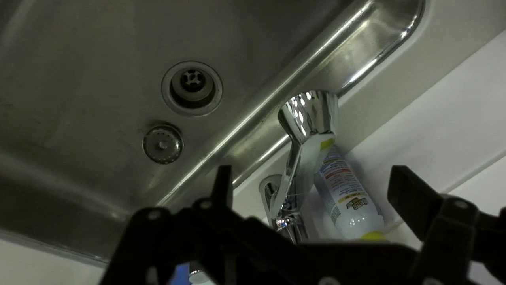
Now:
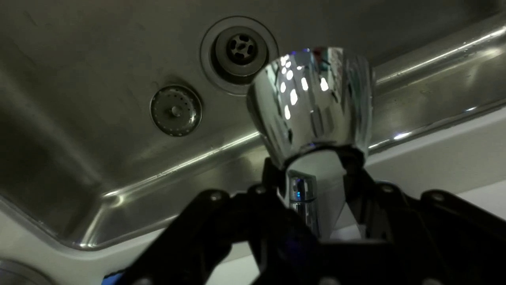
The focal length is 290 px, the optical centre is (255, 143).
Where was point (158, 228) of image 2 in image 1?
hidden
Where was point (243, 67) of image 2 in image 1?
[198, 93]
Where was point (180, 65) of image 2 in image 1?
[153, 110]
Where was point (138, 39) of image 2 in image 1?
[115, 104]
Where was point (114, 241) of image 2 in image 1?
hidden
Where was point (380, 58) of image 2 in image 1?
[294, 52]
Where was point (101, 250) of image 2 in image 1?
hidden
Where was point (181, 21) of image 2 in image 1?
[140, 81]
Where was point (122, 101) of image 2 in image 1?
[121, 151]
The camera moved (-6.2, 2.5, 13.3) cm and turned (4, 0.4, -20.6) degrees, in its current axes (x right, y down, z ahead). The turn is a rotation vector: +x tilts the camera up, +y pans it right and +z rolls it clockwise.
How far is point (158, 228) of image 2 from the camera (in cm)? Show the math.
Match in image 1: hidden, so can't triangulate
Estimated depth ≈ 42.6 cm
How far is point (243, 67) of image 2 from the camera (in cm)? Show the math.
Match in image 1: (198, 93)
Lens distortion: small
Without the rotation = (198, 93) rotated by (-4, -0.4, 20.6) degrees = (214, 96)
Disparity in x = 214 - 243 = -29 px
Pixels from centre = 214 - 255 = -41 px
Depth = (focal length * move right - pixels from centre * move ahead) / disparity = (290 * (-6.2) - (-41) * 13.3) / (-29) = (-1798 - (-545.3)) / (-29) = -1252.7 / (-29) = 43.2 cm
